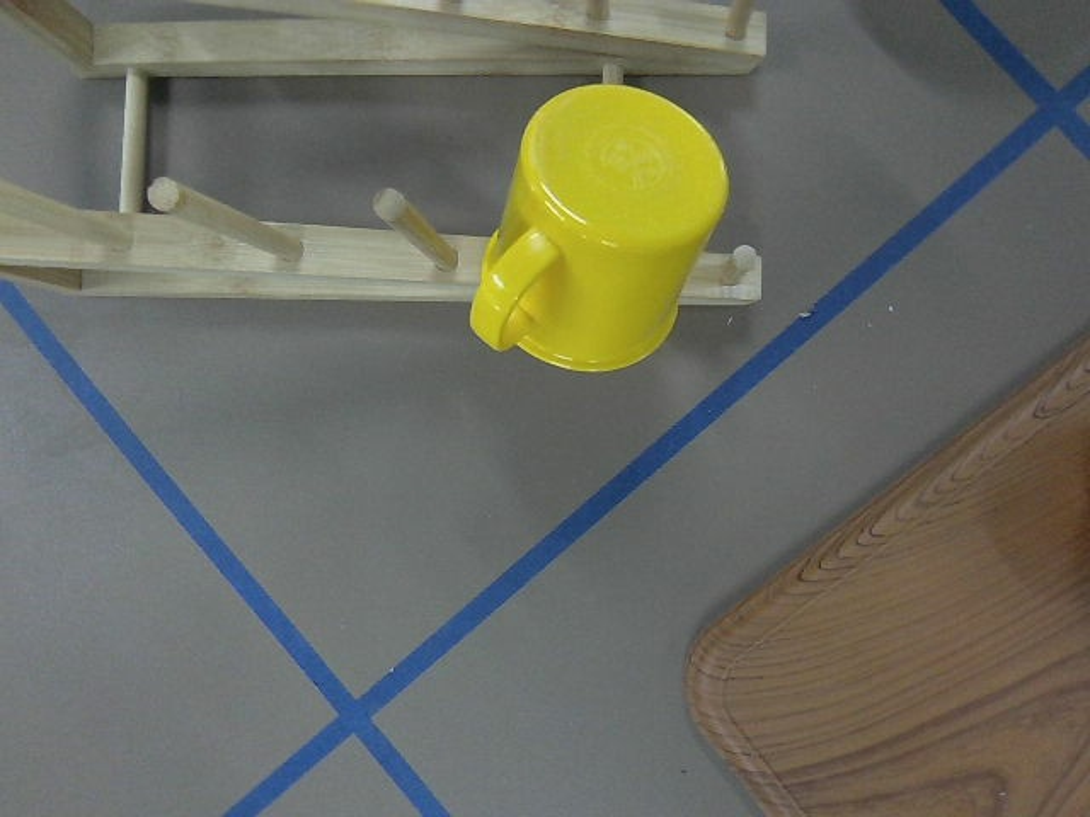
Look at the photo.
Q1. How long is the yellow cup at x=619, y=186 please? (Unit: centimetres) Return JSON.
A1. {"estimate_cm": 9.3}

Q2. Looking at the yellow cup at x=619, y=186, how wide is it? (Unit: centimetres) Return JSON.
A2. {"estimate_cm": 6.2}

